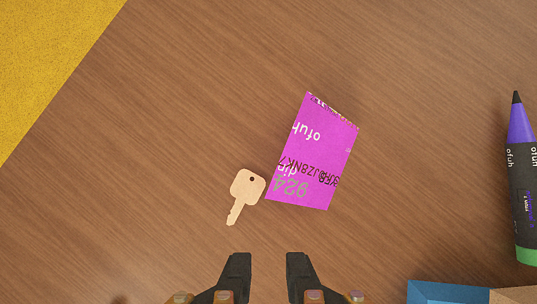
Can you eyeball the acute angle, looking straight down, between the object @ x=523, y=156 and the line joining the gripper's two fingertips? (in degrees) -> 85 degrees.
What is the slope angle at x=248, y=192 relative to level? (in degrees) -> 0 degrees.
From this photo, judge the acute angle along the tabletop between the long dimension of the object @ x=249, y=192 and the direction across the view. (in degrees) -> 62 degrees.
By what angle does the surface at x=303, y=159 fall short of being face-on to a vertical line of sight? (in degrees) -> 48 degrees.
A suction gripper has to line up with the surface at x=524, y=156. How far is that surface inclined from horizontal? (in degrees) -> 33 degrees.
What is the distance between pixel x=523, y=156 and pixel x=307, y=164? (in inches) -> 6 inches.
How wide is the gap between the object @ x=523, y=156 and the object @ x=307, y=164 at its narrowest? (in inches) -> 4 inches.
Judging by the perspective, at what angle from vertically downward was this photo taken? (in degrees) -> 5 degrees.
